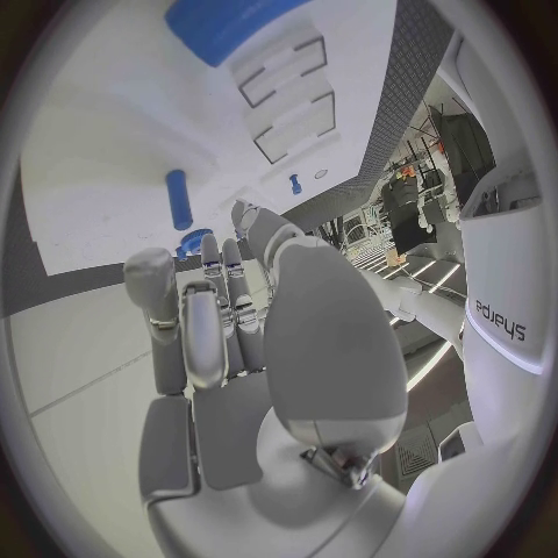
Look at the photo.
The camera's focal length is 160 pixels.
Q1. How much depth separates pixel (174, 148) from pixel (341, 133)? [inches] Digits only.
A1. 2.1

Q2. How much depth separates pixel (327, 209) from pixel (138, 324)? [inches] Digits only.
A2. 12.5

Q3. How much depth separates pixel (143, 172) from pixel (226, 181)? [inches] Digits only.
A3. 2.8

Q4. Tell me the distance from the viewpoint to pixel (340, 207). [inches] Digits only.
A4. 19.9

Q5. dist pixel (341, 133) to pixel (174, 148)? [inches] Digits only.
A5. 7.0

